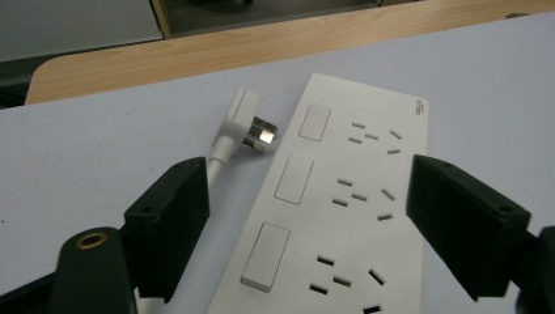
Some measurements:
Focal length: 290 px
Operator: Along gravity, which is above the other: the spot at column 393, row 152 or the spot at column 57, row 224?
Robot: It's the spot at column 393, row 152.
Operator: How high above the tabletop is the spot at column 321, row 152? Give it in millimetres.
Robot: Its height is 25 mm.
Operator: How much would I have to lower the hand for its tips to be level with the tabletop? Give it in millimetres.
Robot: The tips are 62 mm up.
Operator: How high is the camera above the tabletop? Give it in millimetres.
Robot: It's 159 mm up.
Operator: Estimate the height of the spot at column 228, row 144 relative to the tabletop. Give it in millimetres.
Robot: It's 23 mm up.
